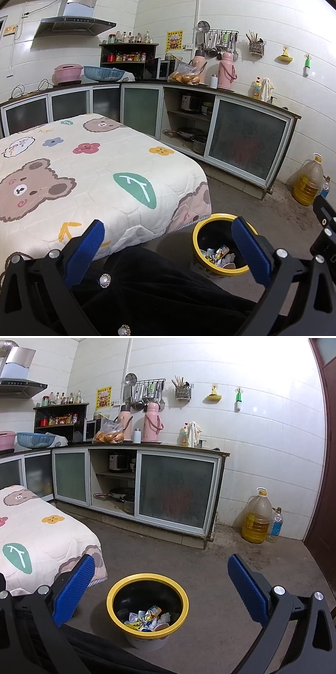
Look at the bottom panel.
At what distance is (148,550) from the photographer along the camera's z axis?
1197 millimetres

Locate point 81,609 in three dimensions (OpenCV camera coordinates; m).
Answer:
(-0.430, 0.520, 0.624)

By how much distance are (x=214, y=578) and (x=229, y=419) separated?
1408 mm

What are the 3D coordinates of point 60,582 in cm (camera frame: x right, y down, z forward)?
(-6.1, 4.4, 7.2)

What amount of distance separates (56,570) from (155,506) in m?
1.045

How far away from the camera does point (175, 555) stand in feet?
3.851

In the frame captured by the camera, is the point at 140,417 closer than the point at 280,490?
No

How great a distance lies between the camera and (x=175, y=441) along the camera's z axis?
5.286 ft

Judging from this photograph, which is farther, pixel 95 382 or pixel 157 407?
pixel 95 382

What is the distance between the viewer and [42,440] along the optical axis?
4.237 feet

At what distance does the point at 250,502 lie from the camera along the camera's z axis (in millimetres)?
1461

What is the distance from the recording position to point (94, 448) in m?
1.285

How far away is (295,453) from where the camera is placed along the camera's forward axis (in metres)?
1.239

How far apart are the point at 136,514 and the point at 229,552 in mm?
823

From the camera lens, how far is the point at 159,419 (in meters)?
1.425

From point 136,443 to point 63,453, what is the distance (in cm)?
90.3

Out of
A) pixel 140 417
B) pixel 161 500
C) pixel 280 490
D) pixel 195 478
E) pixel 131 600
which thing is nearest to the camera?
pixel 131 600

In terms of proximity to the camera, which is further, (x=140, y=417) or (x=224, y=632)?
(x=140, y=417)

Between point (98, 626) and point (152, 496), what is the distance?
97.5cm

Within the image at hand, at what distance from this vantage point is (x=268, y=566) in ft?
3.442

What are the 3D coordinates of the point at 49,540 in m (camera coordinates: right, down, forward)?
(-0.266, 0.078, 0.296)

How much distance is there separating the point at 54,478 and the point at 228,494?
76.40 inches

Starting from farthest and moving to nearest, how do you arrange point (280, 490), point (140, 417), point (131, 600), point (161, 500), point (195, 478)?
1. point (140, 417)
2. point (280, 490)
3. point (161, 500)
4. point (195, 478)
5. point (131, 600)
